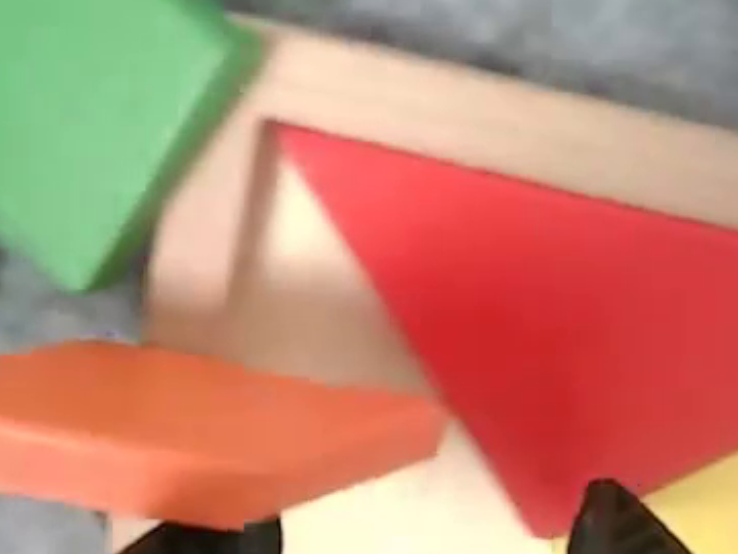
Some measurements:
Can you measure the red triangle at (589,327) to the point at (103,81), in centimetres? approximately 6.6cm
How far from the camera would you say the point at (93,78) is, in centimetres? approximately 10.6cm
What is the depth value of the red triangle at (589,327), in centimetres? approximately 11.9cm
